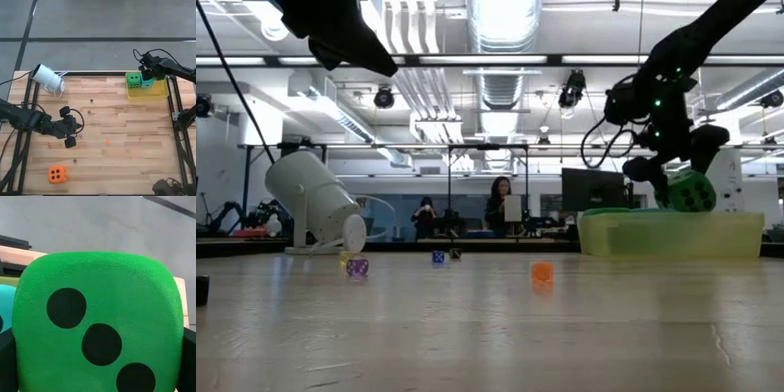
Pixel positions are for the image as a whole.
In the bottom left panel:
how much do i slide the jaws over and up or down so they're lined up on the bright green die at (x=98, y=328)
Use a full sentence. Along its own axes, the gripper should go toward the bright green die at (x=98, y=328) by 3 mm to the left and 16 mm up.
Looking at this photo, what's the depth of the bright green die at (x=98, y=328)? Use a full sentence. The bright green die at (x=98, y=328) lies at roughly 79 mm from the camera.
